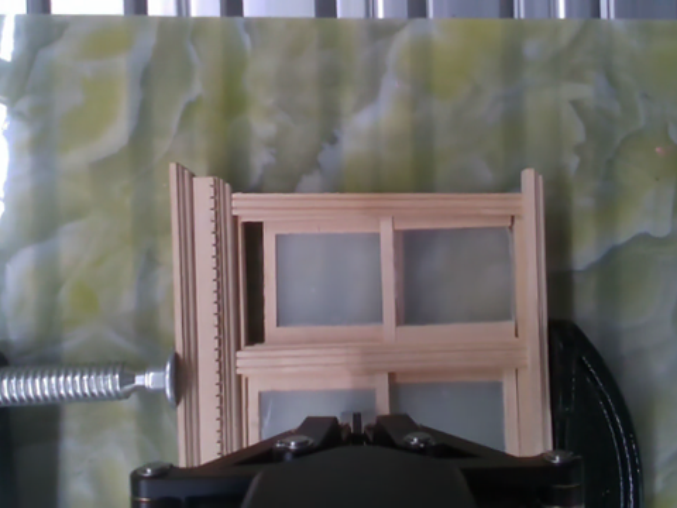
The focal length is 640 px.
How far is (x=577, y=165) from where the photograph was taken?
0.871 ft

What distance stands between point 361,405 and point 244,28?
16.0cm

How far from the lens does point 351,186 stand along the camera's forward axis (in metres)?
0.265

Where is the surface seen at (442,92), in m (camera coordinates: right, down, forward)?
(0.043, -0.068, 0.264)

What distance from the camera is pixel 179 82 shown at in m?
0.263

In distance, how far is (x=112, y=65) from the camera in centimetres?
26.2

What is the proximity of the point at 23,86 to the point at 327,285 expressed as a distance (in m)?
0.145

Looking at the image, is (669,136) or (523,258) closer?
(523,258)

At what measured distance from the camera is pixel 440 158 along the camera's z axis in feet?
0.868

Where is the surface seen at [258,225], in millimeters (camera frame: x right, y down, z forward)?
(-32, -12, 258)

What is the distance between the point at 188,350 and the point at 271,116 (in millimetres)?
99

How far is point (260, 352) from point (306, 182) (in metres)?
0.071

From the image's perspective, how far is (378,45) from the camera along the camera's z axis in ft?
0.865

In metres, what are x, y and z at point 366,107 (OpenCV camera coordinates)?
(0.011, -0.061, 0.264)

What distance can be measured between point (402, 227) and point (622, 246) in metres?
0.097

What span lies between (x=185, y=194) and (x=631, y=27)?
197 millimetres

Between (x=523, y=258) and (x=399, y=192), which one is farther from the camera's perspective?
(x=399, y=192)

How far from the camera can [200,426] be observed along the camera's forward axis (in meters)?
0.245

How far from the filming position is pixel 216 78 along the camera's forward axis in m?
0.263

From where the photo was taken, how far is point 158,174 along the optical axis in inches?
10.36
